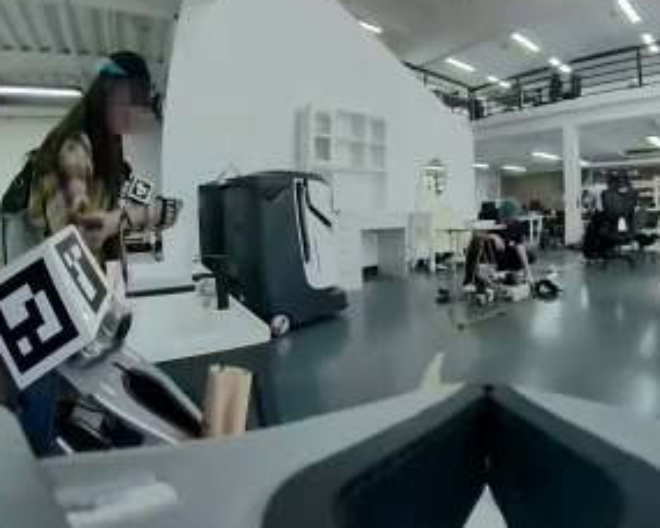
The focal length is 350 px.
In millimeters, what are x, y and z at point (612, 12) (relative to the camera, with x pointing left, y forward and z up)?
(-5481, 4533, 5469)

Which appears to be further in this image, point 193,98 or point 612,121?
point 612,121

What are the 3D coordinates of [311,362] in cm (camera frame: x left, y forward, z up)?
(11.4, 200.0, -52.7)

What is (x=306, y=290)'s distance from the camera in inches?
100.25

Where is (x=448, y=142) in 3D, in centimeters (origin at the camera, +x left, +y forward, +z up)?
(-163.5, 475.9, 179.1)

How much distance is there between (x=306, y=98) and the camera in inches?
141.49

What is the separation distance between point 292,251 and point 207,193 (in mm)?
800

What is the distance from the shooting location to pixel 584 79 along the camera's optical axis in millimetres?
4908

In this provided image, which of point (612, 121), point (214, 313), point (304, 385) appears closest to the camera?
point (214, 313)

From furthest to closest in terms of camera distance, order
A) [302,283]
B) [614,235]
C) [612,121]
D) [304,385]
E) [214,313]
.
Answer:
[612,121] > [614,235] > [302,283] > [304,385] > [214,313]

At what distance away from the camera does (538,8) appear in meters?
5.070

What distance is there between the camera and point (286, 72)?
340.9cm

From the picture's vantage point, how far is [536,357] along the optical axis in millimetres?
1572

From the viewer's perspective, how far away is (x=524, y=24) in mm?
5447

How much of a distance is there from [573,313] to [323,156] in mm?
2839

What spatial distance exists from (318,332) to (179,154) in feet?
5.215

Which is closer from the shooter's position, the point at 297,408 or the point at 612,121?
the point at 297,408

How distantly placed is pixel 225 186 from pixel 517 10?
277.23 inches

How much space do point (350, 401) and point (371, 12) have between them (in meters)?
8.653

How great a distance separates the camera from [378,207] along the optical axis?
13.514 feet

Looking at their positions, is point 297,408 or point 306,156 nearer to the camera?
point 297,408

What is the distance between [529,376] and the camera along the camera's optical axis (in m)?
1.422

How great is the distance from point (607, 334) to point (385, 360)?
51.95 inches
